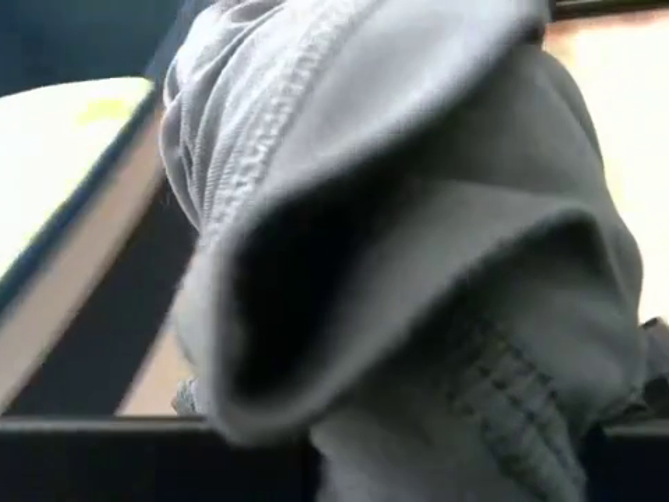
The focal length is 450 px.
**Depth comparison between the spot at (664,267) and the spot at (218,478): which is farther?**
The spot at (664,267) is the more distant one.

**Next: the spot at (16,473) or the spot at (73,38), which is closer to the camera?**
the spot at (16,473)

**Let me check the distance from the spot at (218,478) to the spot at (434,64).**
~0.055 metres

**Has the spot at (576,71) got more than 1 metre of space between it and the camera? (yes/no)**
no

**Need to know if the spot at (580,53) is further from the camera than the spot at (434,64). (yes/no)**
yes

**Give me the direct distance from the spot at (73,38) to the spot at (664,267).**
The distance is about 0.552 metres.

